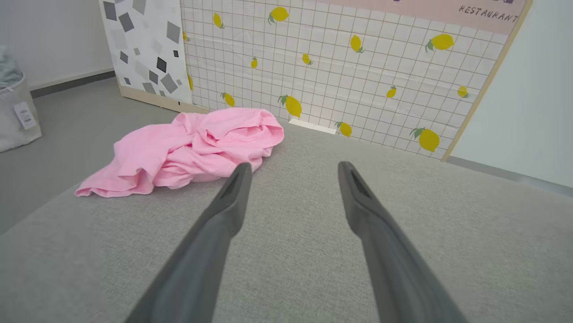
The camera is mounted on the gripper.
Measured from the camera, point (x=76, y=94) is 53.2 in away.
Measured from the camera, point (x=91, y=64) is 57.2 in away.
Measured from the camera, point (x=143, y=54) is 44.4 in away.
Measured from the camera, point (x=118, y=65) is 48.0 in away.
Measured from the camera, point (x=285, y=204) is 11.3 in away.
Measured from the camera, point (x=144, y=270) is 8.0 in away.
